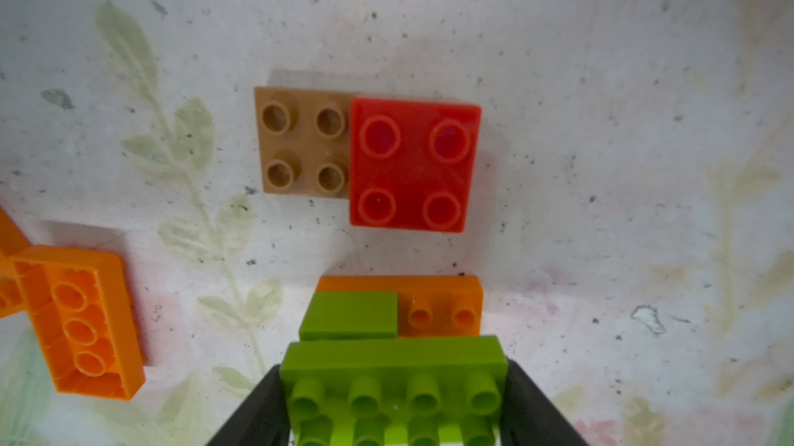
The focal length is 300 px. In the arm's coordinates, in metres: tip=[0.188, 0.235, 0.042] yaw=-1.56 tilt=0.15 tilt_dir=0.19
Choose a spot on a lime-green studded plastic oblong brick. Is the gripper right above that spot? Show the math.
Lime-green studded plastic oblong brick: pixel (392, 357)
Spot straight below the gripper: (392, 379)
Offset right in the image: about 0.000 m
Offset up in the image: about 0.013 m
Image right, in the arm's axes = (cos(yaw), sin(yaw)) = (cos(-1.56), sin(-1.56)) = (0.011, -1.000)
Image up, in the arm's axes = (-sin(yaw), cos(yaw)) = (1.000, 0.011)
Move = offset right * image right + offset up * image up = 0.000 * (0.011, -1.000) + 0.013 * (1.000, 0.011) = (0.013, 0.000) m
Goal = tip + move = (0.188, 0.235) + (0.013, 0.000) = (0.201, 0.235) m
Length of the move = sqrt(0.013^2 + 0.000^2) = 0.013 m
Lined up (within 0.02 m)? 0.013 < 0.02, so yes
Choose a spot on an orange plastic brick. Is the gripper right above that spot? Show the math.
Orange plastic brick: pixel (439, 312)
Spot straight below the gripper: (392, 379)
Offset right in the image: about 0.017 m
Offset up in the image: about 0.007 m
Image right, in the arm's axes = (cos(yaw), sin(yaw)) = (cos(-1.56), sin(-1.56)) = (0.011, -1.000)
Image up, in the arm's axes = (-sin(yaw), cos(yaw)) = (1.000, 0.011)
Move = offset right * image right + offset up * image up = 0.017 * (0.011, -1.000) + 0.007 * (1.000, 0.011) = (0.007, -0.017) m
Goal = tip + move = (0.188, 0.235) + (0.007, -0.017) = (0.195, 0.218) m
Length of the move = sqrt(0.007^2 + (-0.017)^2) = 0.018 m
Lined up (within 0.02 m)? 0.018 < 0.02, so yes
